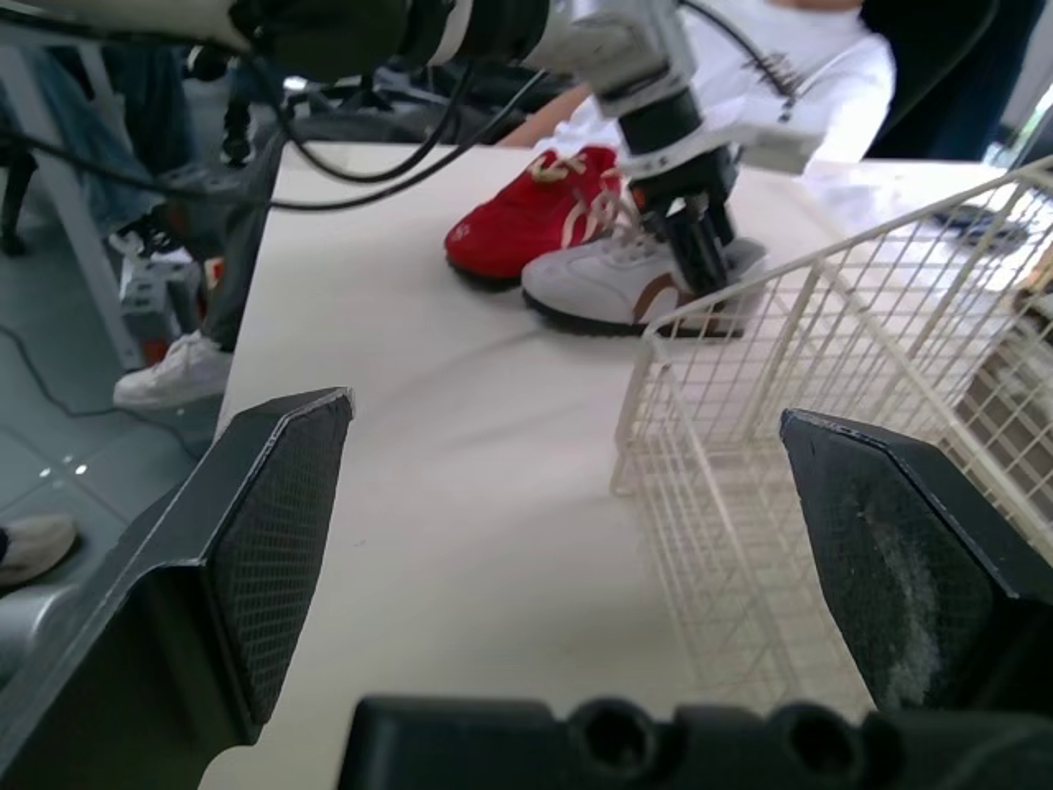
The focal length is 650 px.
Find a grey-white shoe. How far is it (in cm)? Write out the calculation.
Pixel: (41, 539)
Endpoints: (30, 517), (41, 574)
Apparent span = sqrt((41 - 30)^2 + (574 - 517)^2) = 58 px
True span: about 9.3 cm
Distance = focal length * true span / apparent span = 650 * 9.3 / 58 = 104.2 cm
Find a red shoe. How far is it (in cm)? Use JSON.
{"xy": [550, 209], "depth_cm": 46.3}
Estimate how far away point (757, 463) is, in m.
0.328
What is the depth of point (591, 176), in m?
0.467
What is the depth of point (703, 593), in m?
0.274
